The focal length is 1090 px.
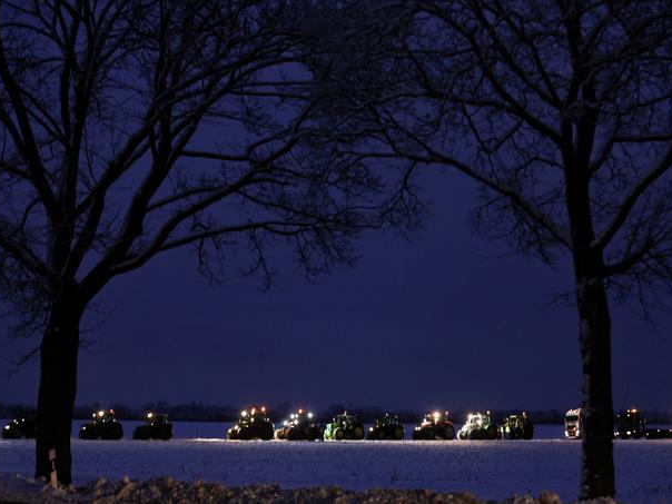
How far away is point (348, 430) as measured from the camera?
2086 inches

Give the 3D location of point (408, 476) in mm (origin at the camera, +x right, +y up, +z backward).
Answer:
(1542, -4754, -23044)

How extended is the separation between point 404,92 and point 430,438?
42.6 meters

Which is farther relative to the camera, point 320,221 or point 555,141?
point 320,221

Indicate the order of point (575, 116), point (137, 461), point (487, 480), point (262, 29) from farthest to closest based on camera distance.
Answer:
1. point (137, 461)
2. point (487, 480)
3. point (262, 29)
4. point (575, 116)

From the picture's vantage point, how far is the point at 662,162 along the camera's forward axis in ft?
42.2

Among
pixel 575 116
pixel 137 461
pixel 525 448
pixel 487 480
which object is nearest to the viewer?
pixel 575 116

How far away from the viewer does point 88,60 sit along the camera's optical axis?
16.8m

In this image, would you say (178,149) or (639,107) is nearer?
(639,107)

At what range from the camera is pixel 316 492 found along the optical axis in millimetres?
12356

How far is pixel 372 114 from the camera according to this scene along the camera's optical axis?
14386 mm

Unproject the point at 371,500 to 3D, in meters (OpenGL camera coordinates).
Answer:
(0.37, -2.63, -11.57)

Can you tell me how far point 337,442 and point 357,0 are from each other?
3732 cm

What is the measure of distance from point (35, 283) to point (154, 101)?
3.44 m

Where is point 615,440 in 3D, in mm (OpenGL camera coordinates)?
(15093, -10142, -58617)

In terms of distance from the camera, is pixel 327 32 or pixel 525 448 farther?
pixel 525 448

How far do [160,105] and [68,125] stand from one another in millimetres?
2341

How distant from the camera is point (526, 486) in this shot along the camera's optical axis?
19.9 meters

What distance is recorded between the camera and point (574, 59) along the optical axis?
1241 cm

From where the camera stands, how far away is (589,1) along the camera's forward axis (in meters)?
12.1

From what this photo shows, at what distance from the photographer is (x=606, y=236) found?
512 inches

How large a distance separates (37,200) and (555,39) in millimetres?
9154

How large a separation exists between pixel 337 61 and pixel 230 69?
3.19 m
